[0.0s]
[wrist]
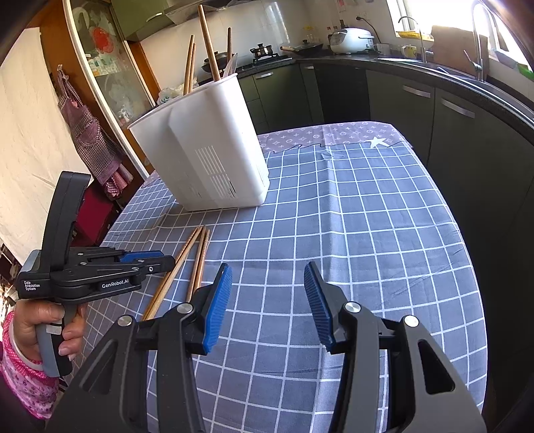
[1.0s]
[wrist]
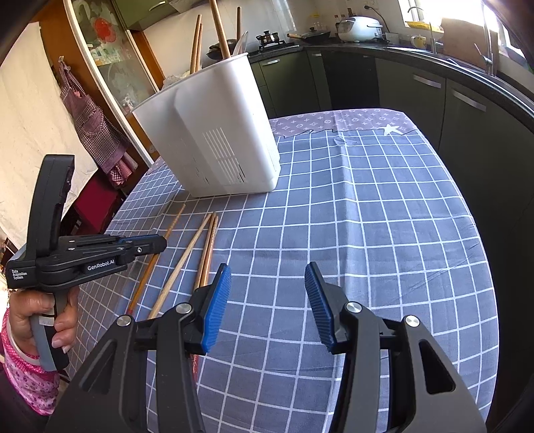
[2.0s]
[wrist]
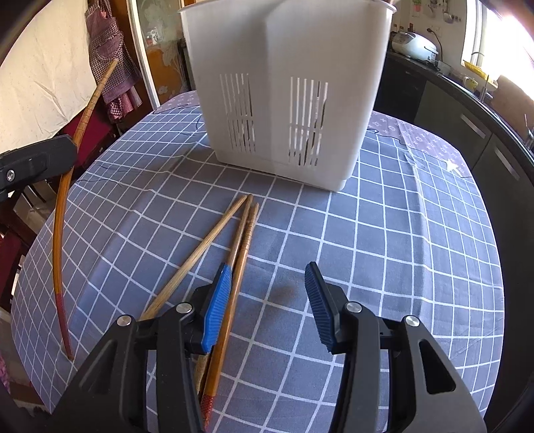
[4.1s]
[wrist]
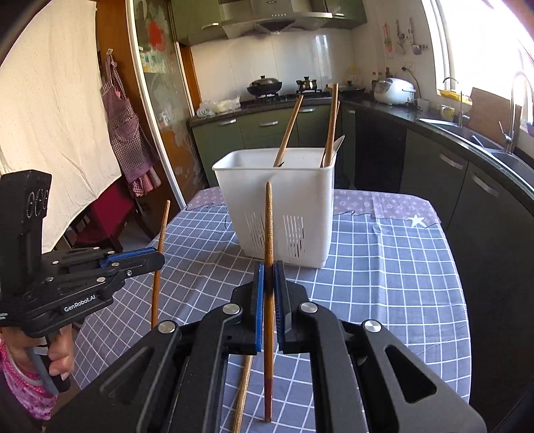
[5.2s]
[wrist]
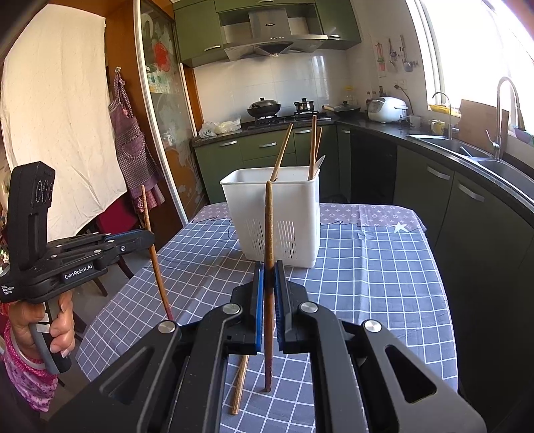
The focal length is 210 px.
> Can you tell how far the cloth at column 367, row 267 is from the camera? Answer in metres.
0.310 m
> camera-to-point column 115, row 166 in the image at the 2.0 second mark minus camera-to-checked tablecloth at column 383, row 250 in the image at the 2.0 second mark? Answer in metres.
0.083 m
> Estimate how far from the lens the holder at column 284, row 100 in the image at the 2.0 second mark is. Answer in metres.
0.122 m
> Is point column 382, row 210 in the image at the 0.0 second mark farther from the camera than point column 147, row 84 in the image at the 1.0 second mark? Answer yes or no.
no
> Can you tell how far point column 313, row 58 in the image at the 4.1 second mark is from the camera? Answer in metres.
1.599 m
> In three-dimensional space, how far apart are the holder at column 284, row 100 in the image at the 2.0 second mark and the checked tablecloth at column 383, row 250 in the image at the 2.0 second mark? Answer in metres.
0.132 m
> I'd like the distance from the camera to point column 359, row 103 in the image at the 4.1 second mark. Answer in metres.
1.157 m
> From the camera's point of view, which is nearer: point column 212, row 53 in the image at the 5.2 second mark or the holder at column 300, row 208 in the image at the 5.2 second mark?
the holder at column 300, row 208 in the image at the 5.2 second mark
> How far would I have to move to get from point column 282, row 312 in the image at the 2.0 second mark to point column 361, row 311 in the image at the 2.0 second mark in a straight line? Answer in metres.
0.060 m
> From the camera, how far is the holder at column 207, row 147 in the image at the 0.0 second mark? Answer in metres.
0.202 m
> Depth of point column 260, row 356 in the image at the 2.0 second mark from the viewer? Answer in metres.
0.103 m
